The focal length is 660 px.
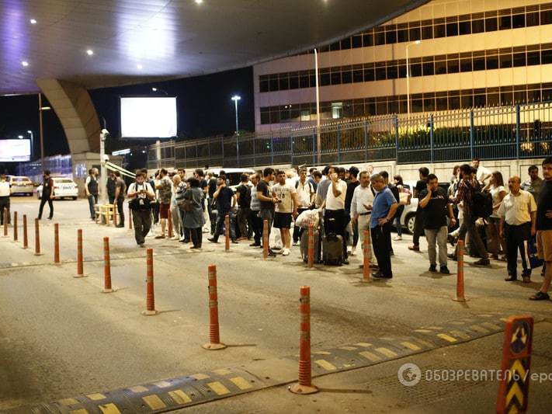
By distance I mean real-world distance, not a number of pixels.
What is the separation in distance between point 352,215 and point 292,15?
52.3ft

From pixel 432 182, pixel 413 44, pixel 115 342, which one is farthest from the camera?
pixel 413 44

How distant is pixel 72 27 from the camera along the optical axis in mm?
29478

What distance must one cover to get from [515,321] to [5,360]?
5.57 m

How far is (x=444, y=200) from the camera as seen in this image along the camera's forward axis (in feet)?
41.0

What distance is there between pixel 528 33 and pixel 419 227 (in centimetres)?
5085

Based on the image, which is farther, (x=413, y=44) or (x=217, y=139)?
(x=413, y=44)

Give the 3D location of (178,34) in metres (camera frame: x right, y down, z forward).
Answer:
(-4.67, -8.22, 31.37)

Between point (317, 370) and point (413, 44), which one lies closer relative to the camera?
point (317, 370)

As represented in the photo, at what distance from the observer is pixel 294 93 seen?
236ft

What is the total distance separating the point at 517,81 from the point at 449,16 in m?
9.14

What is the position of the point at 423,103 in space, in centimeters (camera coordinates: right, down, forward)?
(1483, -1038, 6625)

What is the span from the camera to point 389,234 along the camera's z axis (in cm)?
1209

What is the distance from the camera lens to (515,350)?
4229mm

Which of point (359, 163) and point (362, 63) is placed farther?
point (362, 63)

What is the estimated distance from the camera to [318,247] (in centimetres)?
1404

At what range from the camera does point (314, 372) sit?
6560 millimetres

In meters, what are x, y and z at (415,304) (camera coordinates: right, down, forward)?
(2.10, 1.46, 9.91)

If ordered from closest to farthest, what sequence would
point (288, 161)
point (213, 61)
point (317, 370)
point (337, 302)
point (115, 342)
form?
point (317, 370)
point (115, 342)
point (337, 302)
point (288, 161)
point (213, 61)

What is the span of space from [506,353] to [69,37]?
3124cm

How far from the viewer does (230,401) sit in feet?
19.1

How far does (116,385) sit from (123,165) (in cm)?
4596

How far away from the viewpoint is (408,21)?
215 ft
